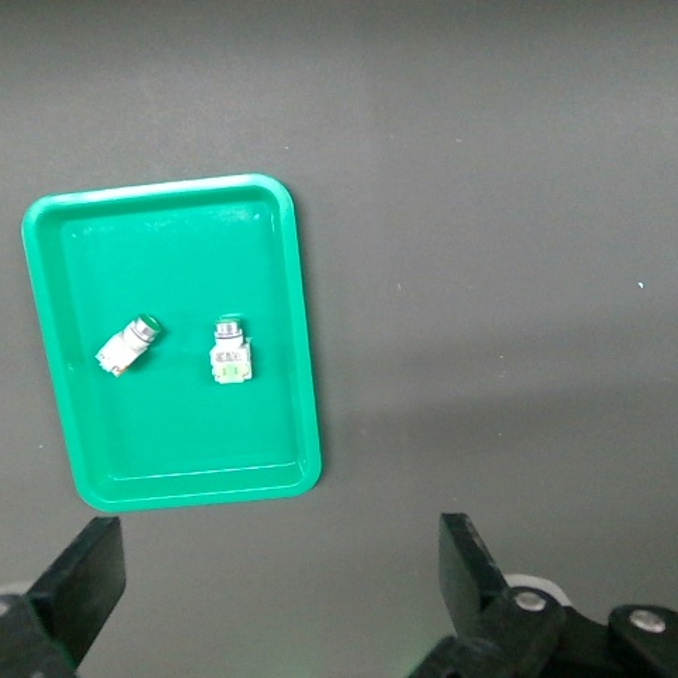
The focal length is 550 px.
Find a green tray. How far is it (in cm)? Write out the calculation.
Position in the image: (187, 253)
Endpoints: (154, 185), (189, 504)
Apparent span = √((189 - 154)² + (504 - 185)²) = 321 px
Real span ≈ 32.9 cm
Depth = focal length × real span / apparent span = 550 × 32.9 / 321 = 56.4 cm
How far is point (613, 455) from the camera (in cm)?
59.8
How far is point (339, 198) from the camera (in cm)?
54.1
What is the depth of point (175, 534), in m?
0.623
